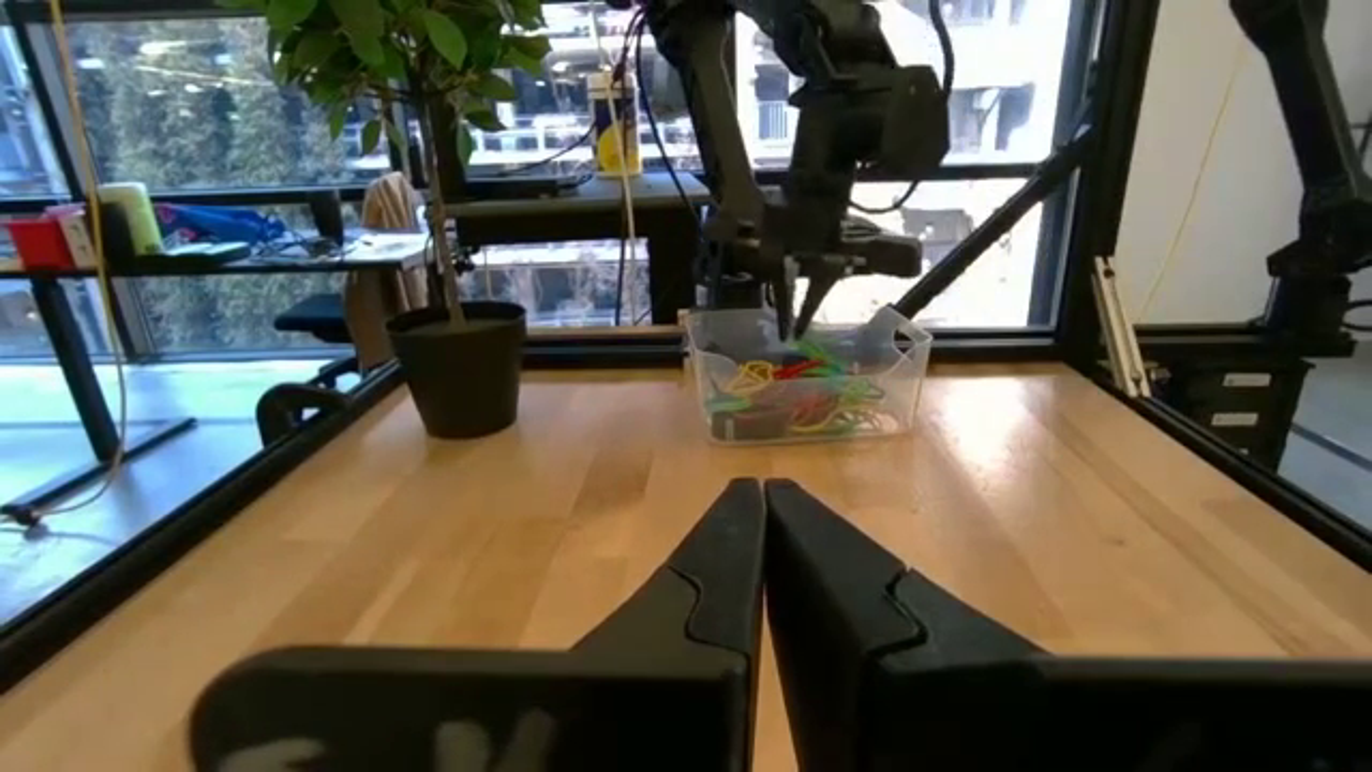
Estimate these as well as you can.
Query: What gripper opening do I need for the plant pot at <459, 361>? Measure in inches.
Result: 3.8 in
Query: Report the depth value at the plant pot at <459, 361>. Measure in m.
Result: 0.572 m
